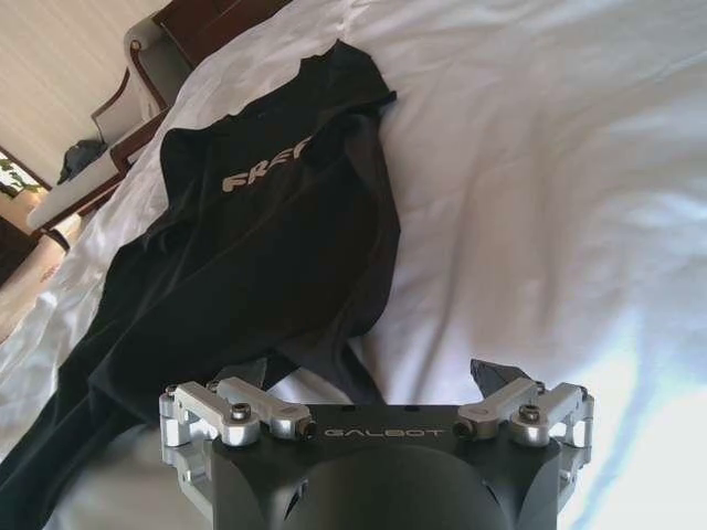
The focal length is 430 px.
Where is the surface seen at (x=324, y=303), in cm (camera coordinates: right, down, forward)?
(-1.9, 2.6, 32.5)

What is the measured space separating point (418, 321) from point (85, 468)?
11.17 inches

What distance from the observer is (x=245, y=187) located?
0.552 meters

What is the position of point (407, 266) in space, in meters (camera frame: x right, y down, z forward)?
(0.042, -0.001, 0.313)

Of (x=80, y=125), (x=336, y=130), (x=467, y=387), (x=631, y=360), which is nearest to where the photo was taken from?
(x=631, y=360)

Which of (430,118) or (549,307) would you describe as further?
(430,118)

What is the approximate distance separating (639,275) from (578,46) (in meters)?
0.224

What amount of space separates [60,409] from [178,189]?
1.155 ft

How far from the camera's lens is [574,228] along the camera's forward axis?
25.2 centimetres

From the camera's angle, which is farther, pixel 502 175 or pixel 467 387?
pixel 502 175

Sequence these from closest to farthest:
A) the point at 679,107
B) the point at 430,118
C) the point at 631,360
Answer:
the point at 631,360
the point at 679,107
the point at 430,118

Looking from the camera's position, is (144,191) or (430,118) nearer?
(430,118)

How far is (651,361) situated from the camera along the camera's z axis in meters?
0.199

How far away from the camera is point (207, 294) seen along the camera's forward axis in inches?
13.82

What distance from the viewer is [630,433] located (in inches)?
7.59

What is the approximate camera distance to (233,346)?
1.078 ft

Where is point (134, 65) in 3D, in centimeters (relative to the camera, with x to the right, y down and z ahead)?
(-136.7, -129.0, 272.6)

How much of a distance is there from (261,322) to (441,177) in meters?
0.186

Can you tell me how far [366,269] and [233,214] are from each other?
253 millimetres

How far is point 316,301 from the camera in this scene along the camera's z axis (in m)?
0.328

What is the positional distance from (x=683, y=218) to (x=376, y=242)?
18.7 cm

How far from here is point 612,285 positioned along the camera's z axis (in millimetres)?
222

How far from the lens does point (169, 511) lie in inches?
10.86
